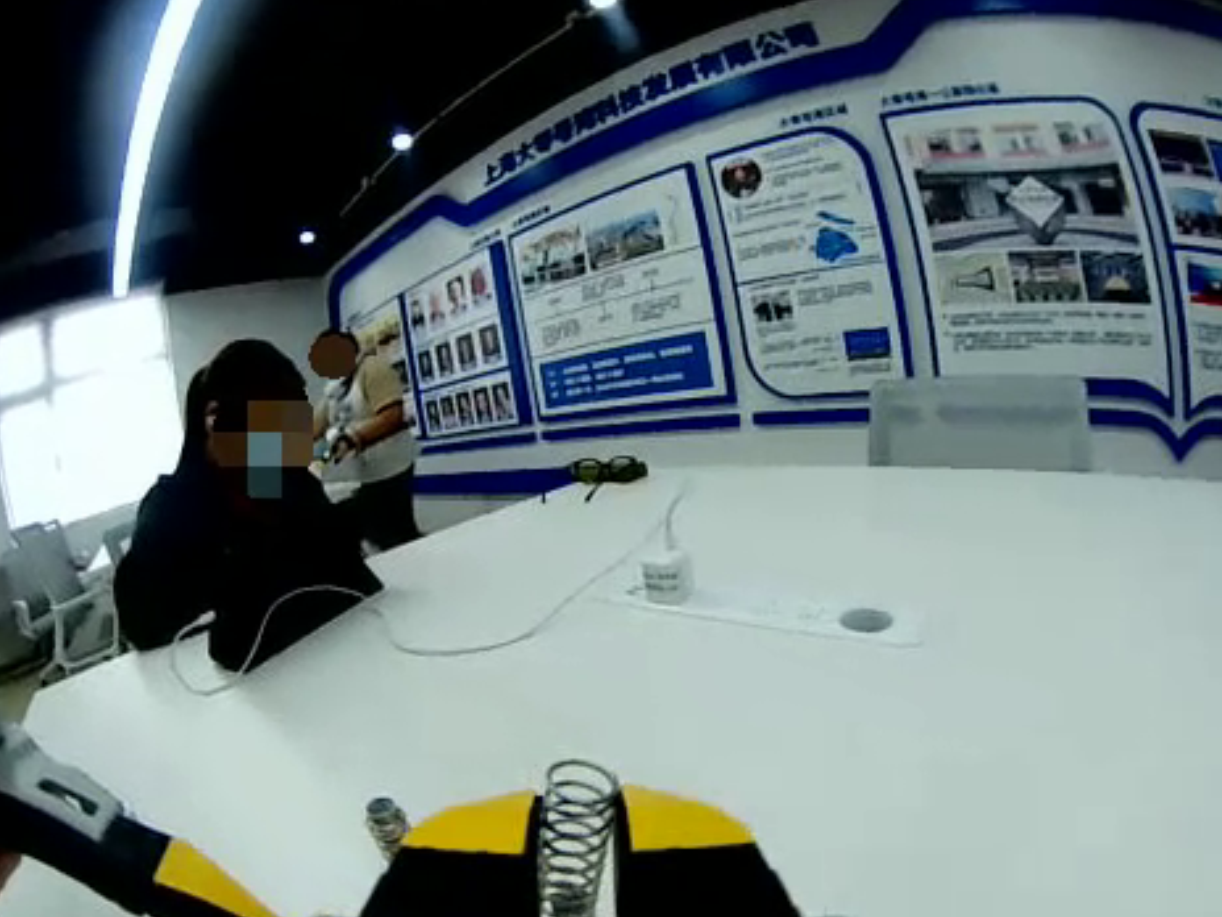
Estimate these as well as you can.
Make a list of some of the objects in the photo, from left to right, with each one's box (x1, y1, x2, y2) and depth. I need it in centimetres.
- small metal cylinder: [366, 796, 411, 859], 17.3 cm
- black eyeglasses: [569, 456, 648, 503], 107.3 cm
- white power strip: [603, 582, 922, 646], 36.9 cm
- white charger plug: [643, 490, 693, 606], 45.0 cm
- gray office chair: [869, 377, 1093, 472], 74.3 cm

